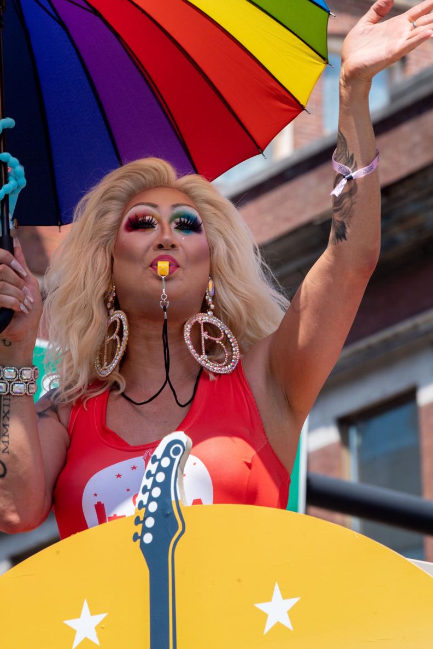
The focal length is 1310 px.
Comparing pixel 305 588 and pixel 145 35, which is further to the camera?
pixel 145 35

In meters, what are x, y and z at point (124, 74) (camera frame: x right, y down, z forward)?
(-0.27, -0.74, 3.89)

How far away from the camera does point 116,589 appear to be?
2.64 metres

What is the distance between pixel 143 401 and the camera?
3.37 metres

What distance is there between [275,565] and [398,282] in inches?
462

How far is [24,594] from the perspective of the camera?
2.68 meters

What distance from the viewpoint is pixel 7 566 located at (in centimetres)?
1635

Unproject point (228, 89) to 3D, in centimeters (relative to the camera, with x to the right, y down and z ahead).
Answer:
(4, -69, 384)

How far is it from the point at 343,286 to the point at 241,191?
43.8 feet

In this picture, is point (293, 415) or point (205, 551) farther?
point (293, 415)

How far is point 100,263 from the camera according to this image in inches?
142

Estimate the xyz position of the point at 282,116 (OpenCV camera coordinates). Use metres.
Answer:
(0.20, -0.62, 3.91)

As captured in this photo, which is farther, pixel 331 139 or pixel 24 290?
pixel 331 139

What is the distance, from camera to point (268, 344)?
3.39m

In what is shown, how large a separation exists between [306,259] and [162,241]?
11.5 m

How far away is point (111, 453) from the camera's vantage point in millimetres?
3187

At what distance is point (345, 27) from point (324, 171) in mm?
5945

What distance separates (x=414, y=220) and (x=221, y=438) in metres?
11.0

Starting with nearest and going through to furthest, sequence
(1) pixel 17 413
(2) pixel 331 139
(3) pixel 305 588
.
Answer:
1. (3) pixel 305 588
2. (1) pixel 17 413
3. (2) pixel 331 139

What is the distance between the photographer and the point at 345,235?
10.4ft

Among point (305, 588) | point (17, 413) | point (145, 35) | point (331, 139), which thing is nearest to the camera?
point (305, 588)

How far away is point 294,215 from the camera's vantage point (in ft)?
50.1

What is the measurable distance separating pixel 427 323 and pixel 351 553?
36.7 feet
